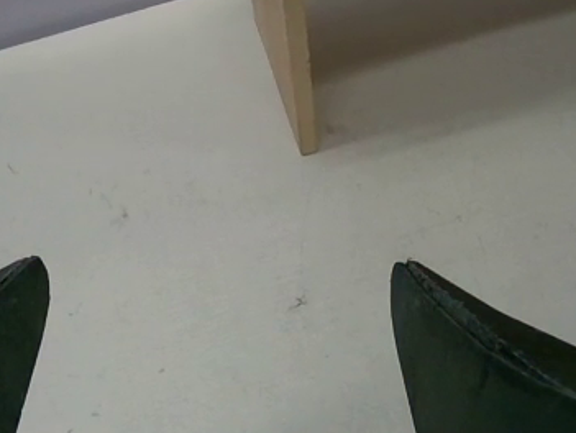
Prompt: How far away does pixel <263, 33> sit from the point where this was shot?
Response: I'd say 602 mm.

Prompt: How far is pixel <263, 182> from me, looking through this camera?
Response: About 534 mm.

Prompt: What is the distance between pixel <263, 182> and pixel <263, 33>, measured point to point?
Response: The distance is about 159 mm.

